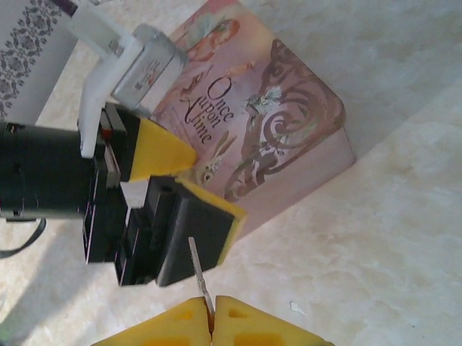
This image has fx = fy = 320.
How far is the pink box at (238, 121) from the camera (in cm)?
27.3
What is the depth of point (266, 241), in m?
0.316
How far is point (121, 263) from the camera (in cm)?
17.5
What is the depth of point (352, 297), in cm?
25.9
